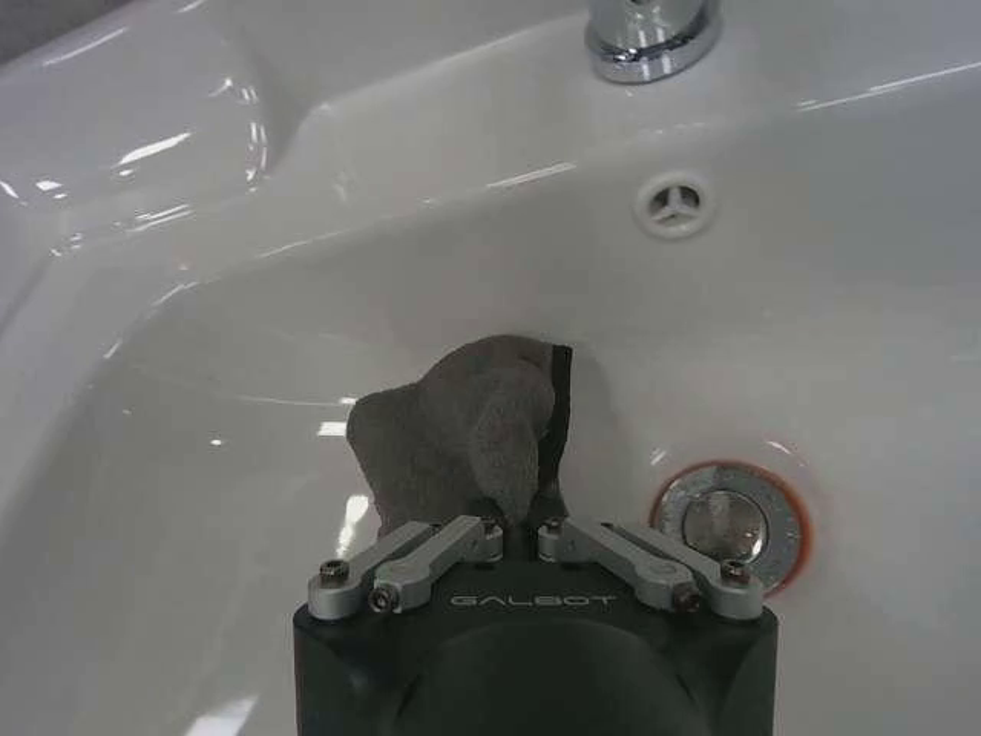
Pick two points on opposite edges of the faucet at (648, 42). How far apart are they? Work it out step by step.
Physical span ~ 5.0 cm
Edge pixels: (586, 42), (713, 42)
Span in pixels = 713 - 586 = 127 px
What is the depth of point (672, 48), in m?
0.21
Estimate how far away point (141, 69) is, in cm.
30.1
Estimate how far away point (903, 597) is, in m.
0.22
